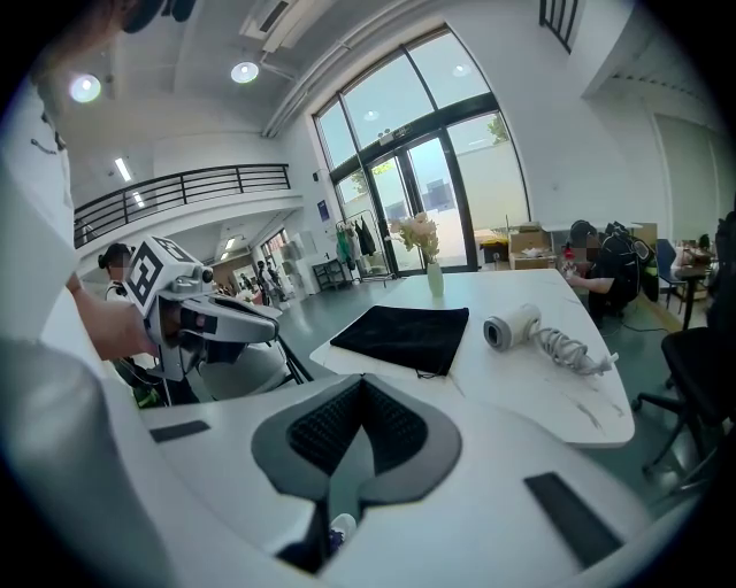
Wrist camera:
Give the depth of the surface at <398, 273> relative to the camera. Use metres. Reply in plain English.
The surface at <398, 273> lies at roughly 3.652 metres from the camera.
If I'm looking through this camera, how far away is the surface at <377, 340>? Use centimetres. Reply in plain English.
The distance from the camera to the surface at <377, 340> is 45.7 centimetres.
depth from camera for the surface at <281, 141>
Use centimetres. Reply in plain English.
The camera is separated from the surface at <281, 141> by 373.9 centimetres.
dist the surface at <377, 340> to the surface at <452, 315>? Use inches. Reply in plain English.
Measured in 3D, the distance from the surface at <377, 340> to the surface at <452, 315> is 8.7 inches.
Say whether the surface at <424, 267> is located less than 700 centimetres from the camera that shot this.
yep
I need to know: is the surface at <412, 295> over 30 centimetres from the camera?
yep
